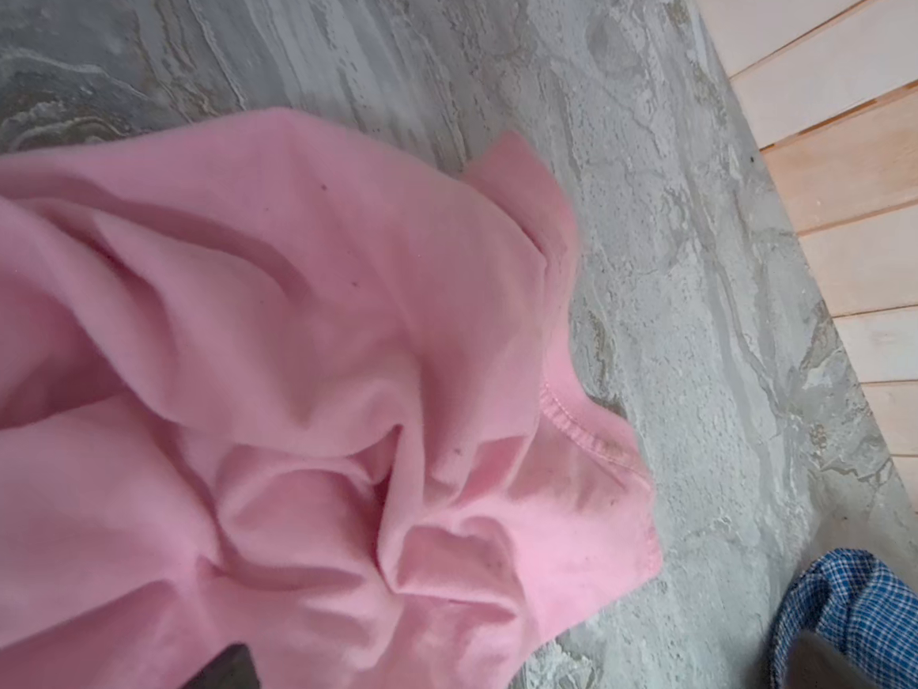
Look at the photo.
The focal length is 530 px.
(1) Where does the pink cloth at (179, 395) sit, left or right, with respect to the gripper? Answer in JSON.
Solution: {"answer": "left"}
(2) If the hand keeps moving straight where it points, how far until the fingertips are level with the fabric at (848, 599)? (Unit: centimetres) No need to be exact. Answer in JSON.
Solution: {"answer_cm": 16}
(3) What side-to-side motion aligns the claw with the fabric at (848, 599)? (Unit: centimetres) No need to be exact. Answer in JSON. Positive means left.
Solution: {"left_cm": -20}
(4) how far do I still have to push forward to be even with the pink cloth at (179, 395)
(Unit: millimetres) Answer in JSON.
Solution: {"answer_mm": 44}
